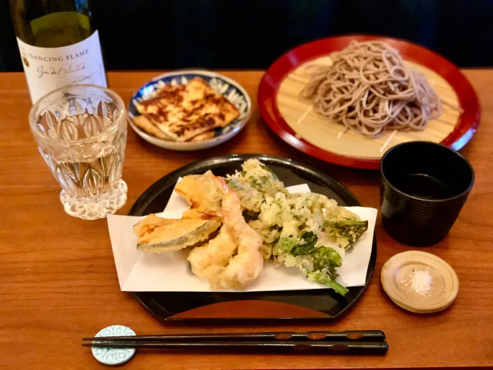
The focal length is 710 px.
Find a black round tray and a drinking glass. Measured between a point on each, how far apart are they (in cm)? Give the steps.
Black round tray: pixel (251, 300), depth: about 56.4 cm
Drinking glass: pixel (83, 146), depth: about 60.1 cm
Gap across the image: about 18.8 cm
Depth gap = 60.1 - 56.4 = 3.7 cm
Total distance = sqrt(gap across the image^2 + depth gap^2) = sqrt(18.8^2 + 3.7^2) = 19.2 cm
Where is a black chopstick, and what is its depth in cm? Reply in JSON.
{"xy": [261, 345], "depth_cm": 53.8}
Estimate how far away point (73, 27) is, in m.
0.70
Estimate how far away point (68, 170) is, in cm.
61.5
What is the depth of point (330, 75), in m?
0.78
